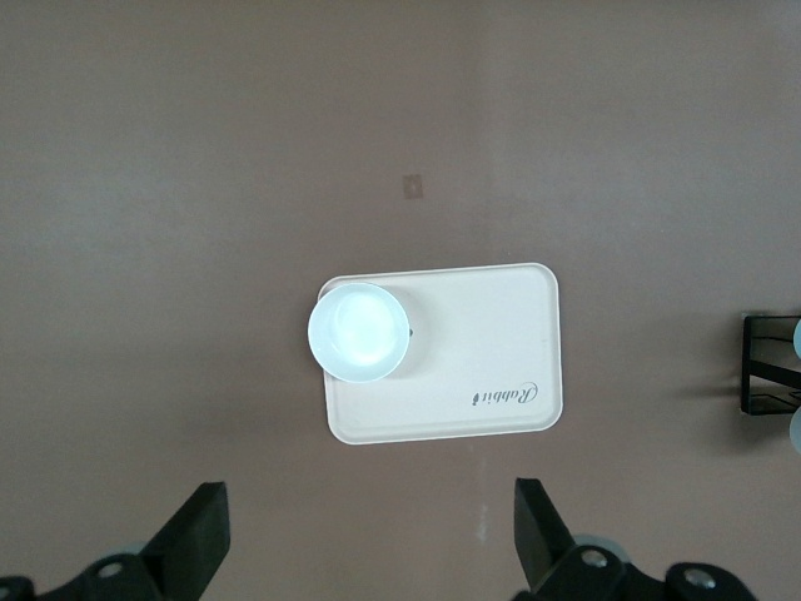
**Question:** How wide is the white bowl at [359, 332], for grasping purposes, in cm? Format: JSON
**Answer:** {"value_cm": 12.0}

